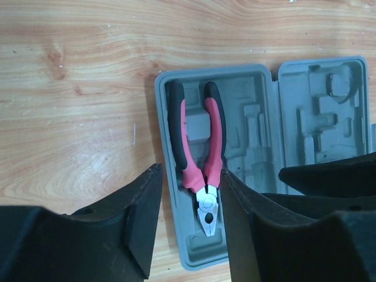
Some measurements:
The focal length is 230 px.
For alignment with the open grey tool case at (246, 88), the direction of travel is right.
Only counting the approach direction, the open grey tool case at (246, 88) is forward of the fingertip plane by 12.6 centimetres.
